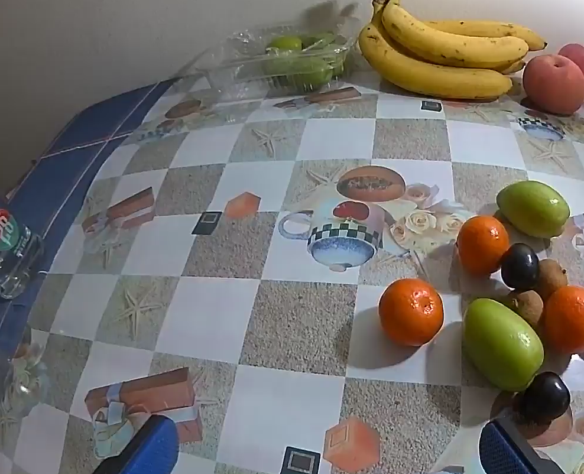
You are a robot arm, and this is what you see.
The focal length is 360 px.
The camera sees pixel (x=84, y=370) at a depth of 24 cm.
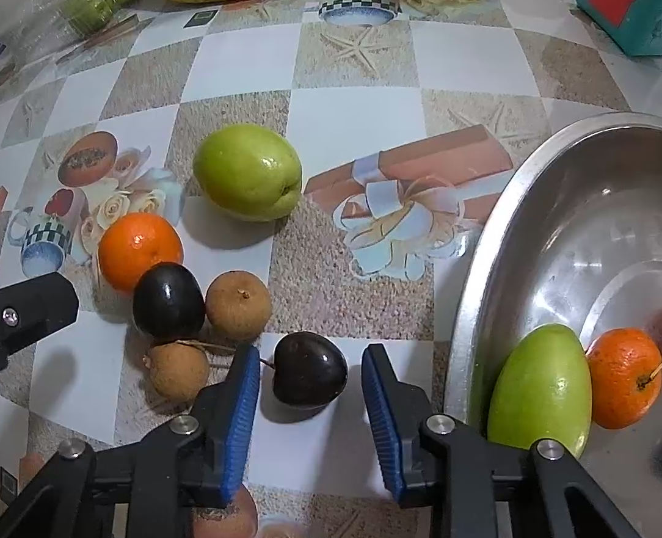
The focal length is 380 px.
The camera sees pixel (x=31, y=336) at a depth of 8 cm.
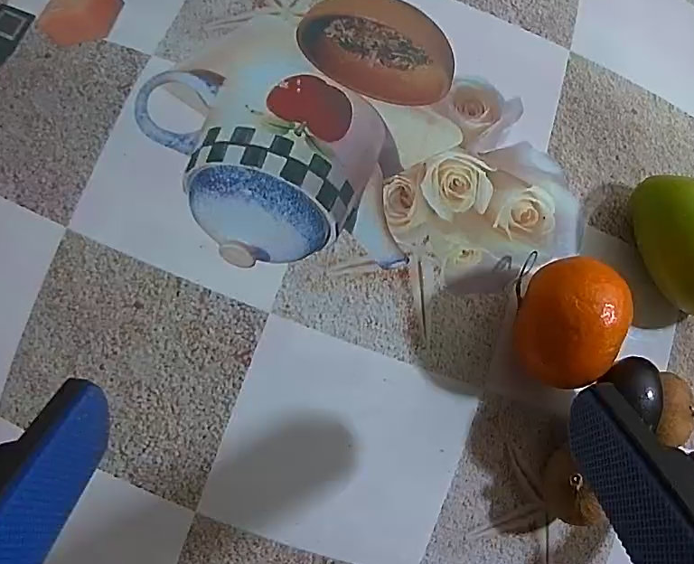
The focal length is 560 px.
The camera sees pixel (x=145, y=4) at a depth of 17 cm.
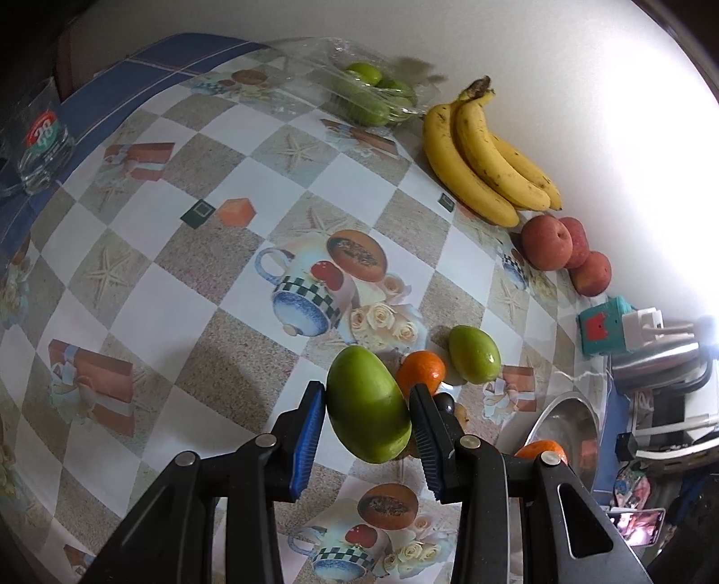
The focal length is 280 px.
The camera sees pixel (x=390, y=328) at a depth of 22 cm.
